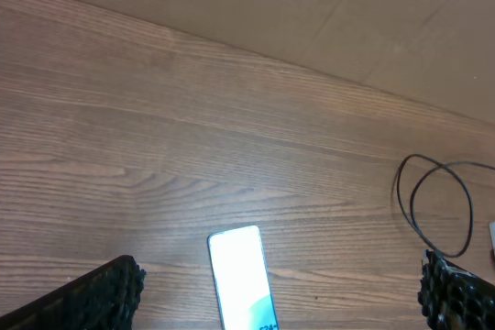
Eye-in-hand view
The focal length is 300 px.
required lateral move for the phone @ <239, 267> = left
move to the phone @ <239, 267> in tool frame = left: 6.3 cm, down: 24.6 cm, forward: 24.8 cm
